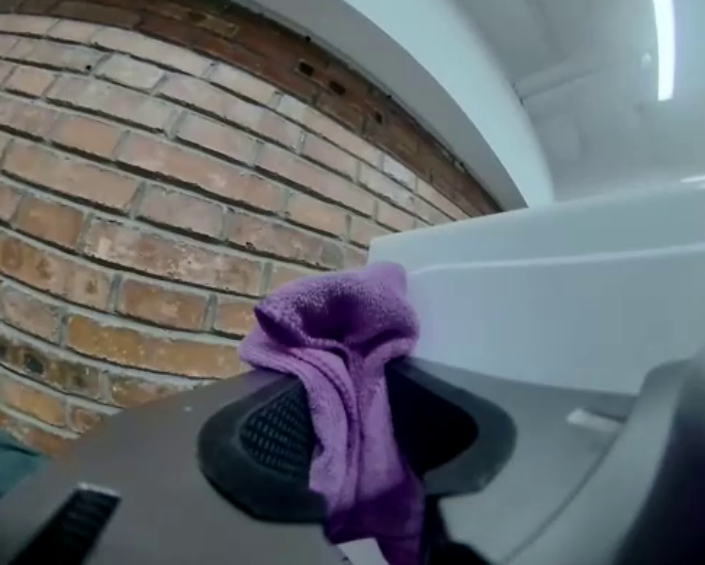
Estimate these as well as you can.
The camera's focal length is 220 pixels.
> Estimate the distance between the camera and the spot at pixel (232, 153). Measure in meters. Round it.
About 0.25 m
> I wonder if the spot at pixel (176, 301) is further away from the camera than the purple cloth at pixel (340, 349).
Yes
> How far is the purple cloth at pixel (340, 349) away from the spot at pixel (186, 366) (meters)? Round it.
About 0.26 m
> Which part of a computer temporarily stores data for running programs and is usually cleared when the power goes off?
RAM
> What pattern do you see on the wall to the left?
Rows of bricks with mortar lines
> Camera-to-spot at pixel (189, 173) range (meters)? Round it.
About 0.22 m
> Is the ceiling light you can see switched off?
No, the ceiling light is on.
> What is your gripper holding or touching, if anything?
A purple cloth
